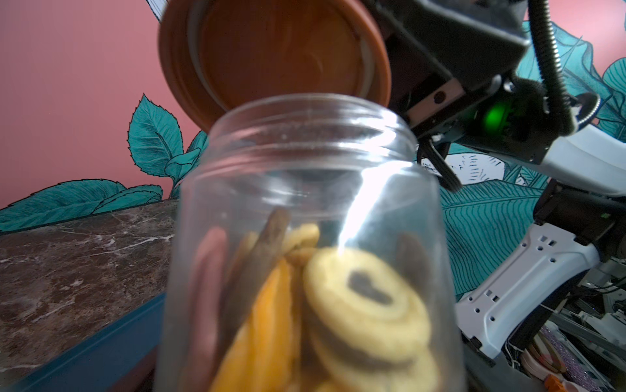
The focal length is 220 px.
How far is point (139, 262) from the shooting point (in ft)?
1.424

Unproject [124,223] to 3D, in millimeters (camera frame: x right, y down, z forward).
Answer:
(-431, 73, 516)

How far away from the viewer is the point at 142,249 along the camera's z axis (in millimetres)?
465

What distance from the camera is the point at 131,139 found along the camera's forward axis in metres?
0.559

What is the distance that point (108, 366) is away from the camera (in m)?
0.274

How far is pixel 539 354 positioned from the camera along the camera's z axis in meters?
0.548

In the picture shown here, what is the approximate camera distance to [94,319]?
318mm

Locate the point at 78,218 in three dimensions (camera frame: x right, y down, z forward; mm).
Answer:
(-529, 62, 507)

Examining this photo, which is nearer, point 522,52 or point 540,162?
point 522,52

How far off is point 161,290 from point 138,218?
243 mm

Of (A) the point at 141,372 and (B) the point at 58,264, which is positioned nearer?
(A) the point at 141,372

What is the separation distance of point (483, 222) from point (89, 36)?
98.5cm

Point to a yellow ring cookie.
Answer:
(359,299)

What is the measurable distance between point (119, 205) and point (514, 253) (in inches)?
33.36

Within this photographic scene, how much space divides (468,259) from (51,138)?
1006mm

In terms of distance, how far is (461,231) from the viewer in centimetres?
60.5

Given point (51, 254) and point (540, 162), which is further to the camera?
point (51, 254)

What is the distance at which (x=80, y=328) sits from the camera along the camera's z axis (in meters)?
0.303
